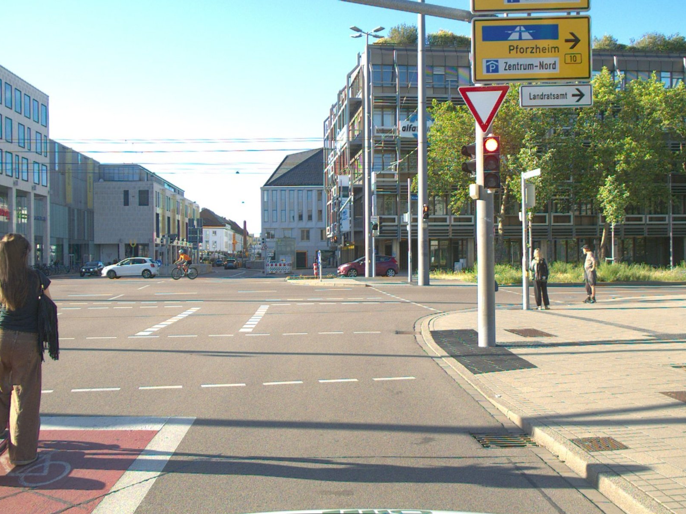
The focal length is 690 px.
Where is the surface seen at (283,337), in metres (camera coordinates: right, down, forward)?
(-1.08, 1.39, 12.53)

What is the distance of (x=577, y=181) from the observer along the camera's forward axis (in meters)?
69.3

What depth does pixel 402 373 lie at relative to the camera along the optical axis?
885 centimetres

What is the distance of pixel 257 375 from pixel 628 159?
2171 inches

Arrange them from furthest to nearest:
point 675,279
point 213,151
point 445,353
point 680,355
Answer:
point 213,151 → point 675,279 → point 445,353 → point 680,355

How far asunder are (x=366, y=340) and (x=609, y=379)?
4.85m

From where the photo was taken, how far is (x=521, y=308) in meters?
18.6

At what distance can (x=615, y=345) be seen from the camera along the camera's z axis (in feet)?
35.0

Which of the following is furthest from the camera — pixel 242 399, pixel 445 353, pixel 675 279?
pixel 675 279

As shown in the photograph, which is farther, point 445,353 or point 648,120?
point 648,120

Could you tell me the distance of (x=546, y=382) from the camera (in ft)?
26.5

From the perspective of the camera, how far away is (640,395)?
7.13 metres

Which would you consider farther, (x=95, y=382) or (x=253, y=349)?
(x=253, y=349)

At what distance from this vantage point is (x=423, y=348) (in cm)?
1122

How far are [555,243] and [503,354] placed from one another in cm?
6522

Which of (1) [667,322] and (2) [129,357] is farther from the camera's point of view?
(1) [667,322]

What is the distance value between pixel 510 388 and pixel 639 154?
52003 millimetres

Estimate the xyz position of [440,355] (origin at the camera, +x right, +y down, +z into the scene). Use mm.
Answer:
(1493, 1436, 10578)

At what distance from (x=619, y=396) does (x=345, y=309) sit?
11.9 m

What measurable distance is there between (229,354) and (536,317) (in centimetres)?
825

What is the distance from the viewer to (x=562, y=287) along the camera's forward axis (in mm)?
28112

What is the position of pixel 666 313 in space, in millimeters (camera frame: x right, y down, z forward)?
(7542, 1264, 16199)

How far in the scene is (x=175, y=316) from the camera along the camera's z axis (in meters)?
16.6
